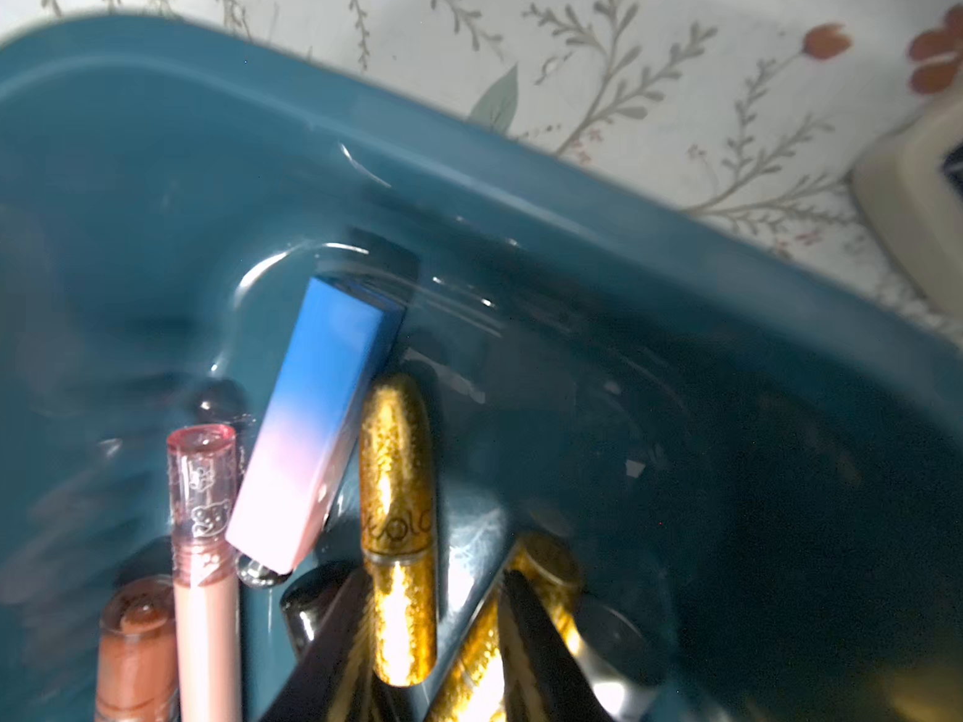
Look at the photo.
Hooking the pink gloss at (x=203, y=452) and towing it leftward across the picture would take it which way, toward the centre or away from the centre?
away from the centre
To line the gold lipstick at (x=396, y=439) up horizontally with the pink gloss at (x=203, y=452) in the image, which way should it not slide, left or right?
right
